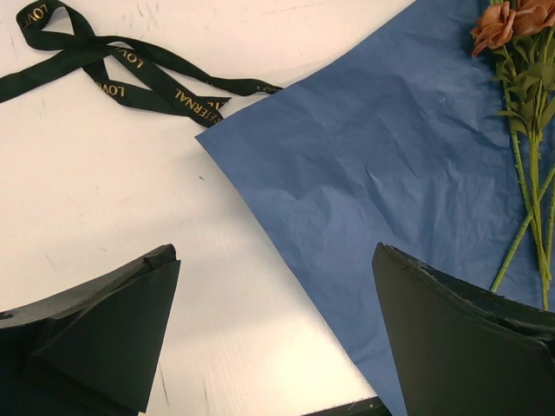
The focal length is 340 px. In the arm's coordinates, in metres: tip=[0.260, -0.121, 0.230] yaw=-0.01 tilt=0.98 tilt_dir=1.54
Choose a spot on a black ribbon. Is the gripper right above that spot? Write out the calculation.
Black ribbon: at (85, 49)
Spot straight below the gripper: (271, 249)
Offset right in the image ≈ -0.207 m
Offset up in the image ≈ 0.218 m
Image right, in the arm's axes = (cos(yaw), sin(yaw)) = (cos(-0.01), sin(-0.01)) = (1.000, -0.010)
Image up, in the arm's axes = (-sin(yaw), cos(yaw)) = (0.010, 1.000)
Move = offset right × image right + offset up × image up = -0.207 × (1.000, -0.010) + 0.218 × (0.010, 1.000) = (-0.205, 0.220) m
Goal = tip + move = (0.260, -0.121) + (-0.205, 0.220) = (0.055, 0.099) m
Distance to move = √((-0.205)² + 0.220²) = 0.301 m
Lined up (within 0.02 m)? 0.301 ≥ 0.02, so no
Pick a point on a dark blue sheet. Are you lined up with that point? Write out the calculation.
Dark blue sheet: at (384, 147)
Spot straight below the gripper: (271, 249)
Offset right in the image ≈ 0.121 m
Offset up in the image ≈ 0.108 m
Image right, in the arm's axes = (cos(yaw), sin(yaw)) = (cos(-0.01), sin(-0.01)) = (1.000, -0.010)
Image up, in the arm's axes = (-sin(yaw), cos(yaw)) = (0.010, 1.000)
Move = offset right × image right + offset up × image up = 0.121 × (1.000, -0.010) + 0.108 × (0.010, 1.000) = (0.122, 0.107) m
Goal = tip + move = (0.260, -0.121) + (0.122, 0.107) = (0.382, -0.014) m
Distance to move = √(0.122² + 0.107²) = 0.162 m
Lined up (within 0.02 m)? 0.162 ≥ 0.02, so no
